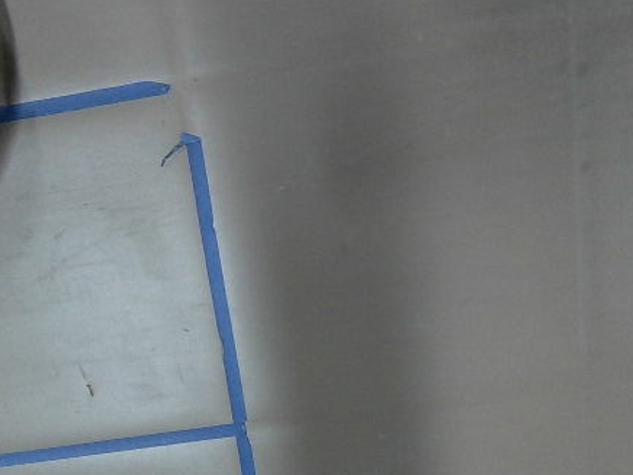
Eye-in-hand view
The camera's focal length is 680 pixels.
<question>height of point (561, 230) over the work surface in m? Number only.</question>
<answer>0.000</answer>
